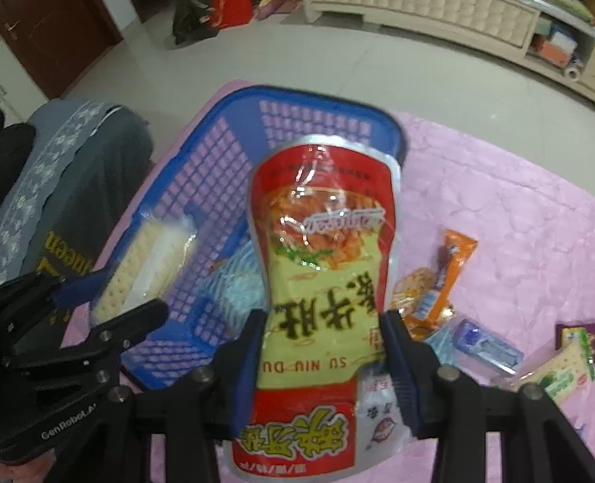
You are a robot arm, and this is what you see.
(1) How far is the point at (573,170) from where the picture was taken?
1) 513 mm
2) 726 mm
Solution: 2
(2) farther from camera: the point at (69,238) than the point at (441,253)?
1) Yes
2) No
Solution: 1
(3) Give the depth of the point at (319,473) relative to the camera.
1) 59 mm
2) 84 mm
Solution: 2
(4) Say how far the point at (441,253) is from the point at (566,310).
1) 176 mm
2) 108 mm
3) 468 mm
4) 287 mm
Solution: 1
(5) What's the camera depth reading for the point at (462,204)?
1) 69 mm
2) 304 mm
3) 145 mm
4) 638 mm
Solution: 2
